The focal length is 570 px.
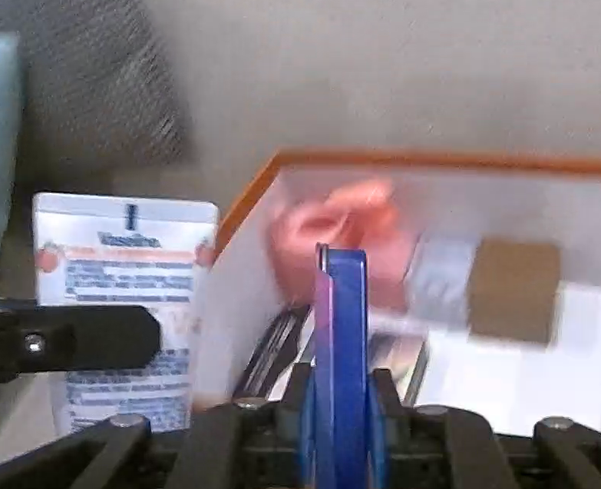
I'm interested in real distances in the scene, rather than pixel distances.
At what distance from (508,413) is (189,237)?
26.6 cm

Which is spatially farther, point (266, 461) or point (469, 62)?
point (469, 62)

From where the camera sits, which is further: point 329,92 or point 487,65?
point 329,92

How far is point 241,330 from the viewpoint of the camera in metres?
0.41

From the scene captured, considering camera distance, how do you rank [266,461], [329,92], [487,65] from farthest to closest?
[329,92], [487,65], [266,461]

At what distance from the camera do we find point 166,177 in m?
0.53

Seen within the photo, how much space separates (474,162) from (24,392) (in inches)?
16.87

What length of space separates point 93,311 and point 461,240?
12.53 inches

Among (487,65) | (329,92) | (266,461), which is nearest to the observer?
(266,461)

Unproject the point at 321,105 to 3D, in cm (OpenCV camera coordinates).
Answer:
(1.5, -10.2, 42.3)

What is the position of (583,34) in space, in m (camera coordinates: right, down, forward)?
(0.173, -0.131, 0.316)

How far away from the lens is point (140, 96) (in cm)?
44.7

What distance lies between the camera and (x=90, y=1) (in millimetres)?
401

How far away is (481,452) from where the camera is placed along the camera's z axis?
80mm

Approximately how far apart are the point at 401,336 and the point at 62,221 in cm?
28.3

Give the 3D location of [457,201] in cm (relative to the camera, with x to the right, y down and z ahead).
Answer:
(10.8, -3.0, 39.4)

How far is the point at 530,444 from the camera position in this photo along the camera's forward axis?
0.09m

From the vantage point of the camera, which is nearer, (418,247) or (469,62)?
(469,62)

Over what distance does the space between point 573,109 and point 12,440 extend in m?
0.50

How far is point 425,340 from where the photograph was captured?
383mm

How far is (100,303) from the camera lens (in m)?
0.15

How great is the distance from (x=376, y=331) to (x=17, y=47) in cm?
35.8

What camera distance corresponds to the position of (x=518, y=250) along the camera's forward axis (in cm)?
38.7
